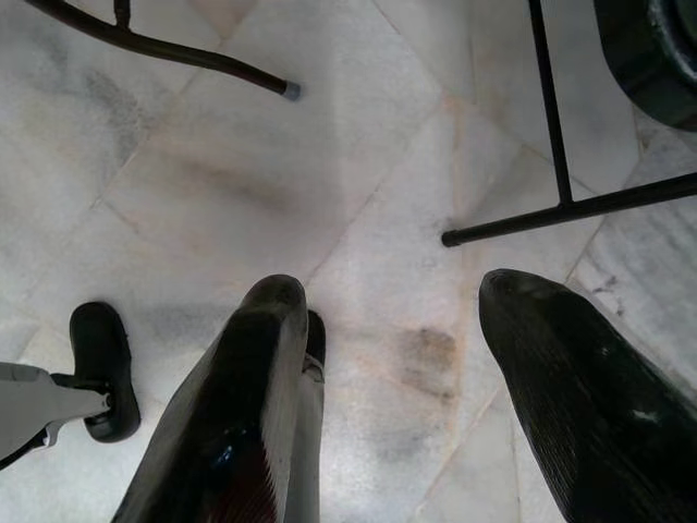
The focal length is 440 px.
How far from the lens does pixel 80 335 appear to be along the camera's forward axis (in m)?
0.605

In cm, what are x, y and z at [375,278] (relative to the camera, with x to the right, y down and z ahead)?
(3.7, 2.8, 66.1)

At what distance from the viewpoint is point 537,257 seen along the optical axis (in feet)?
2.241

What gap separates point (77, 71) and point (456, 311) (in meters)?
0.673

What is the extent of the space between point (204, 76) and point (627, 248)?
711 millimetres

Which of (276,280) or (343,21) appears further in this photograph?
(343,21)

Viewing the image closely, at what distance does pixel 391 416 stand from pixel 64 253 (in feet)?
1.745

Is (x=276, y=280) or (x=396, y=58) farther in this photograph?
(x=396, y=58)

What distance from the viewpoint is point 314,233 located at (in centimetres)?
66.0

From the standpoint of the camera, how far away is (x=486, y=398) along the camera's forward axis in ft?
2.163

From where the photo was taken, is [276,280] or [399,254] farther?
[399,254]

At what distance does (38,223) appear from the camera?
25.12 inches

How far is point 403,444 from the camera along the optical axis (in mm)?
647

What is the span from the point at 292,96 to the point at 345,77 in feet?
0.292

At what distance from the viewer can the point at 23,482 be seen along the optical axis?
2.023 ft

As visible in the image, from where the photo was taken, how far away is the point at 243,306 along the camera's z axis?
8.6 cm

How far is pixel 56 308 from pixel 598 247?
82.0 cm

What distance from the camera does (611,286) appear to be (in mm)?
692

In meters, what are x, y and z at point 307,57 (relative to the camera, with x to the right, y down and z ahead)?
(-0.066, -0.313, 0.680)

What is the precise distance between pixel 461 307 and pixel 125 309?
49.3cm

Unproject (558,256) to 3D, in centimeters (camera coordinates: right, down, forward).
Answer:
(32.3, -0.5, 68.7)
